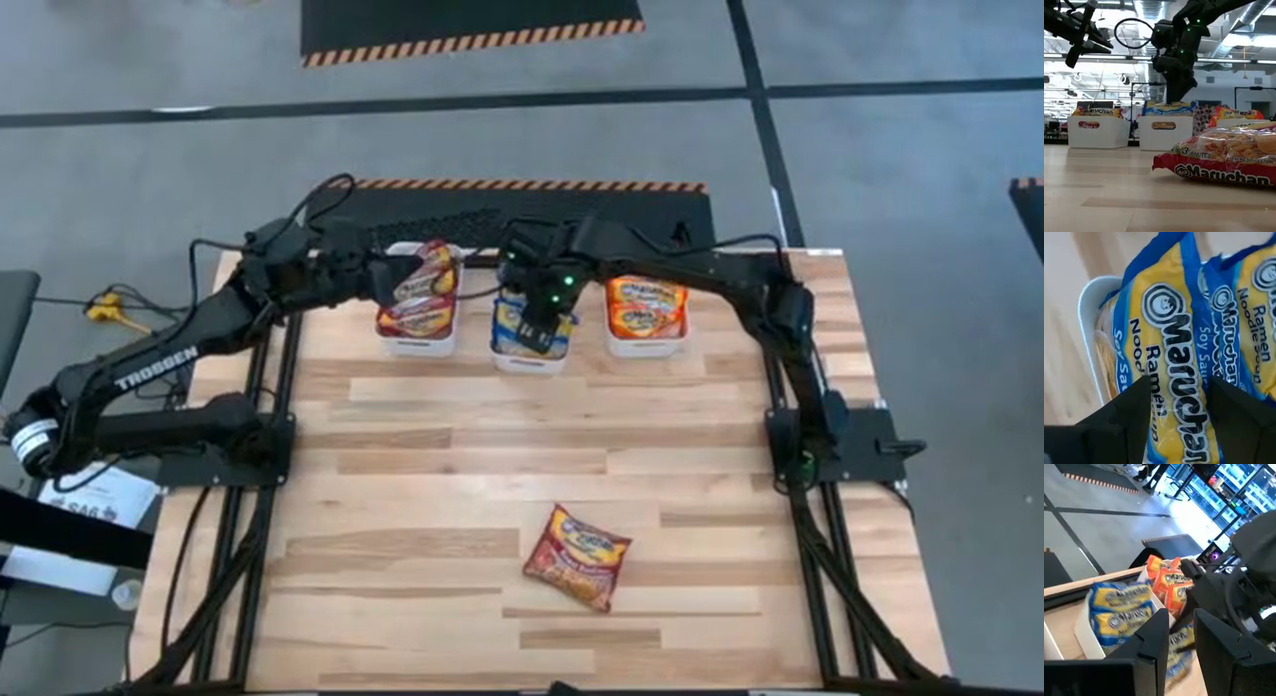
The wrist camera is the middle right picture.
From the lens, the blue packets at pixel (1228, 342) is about 11 centimetres away.
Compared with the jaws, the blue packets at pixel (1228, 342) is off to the right.
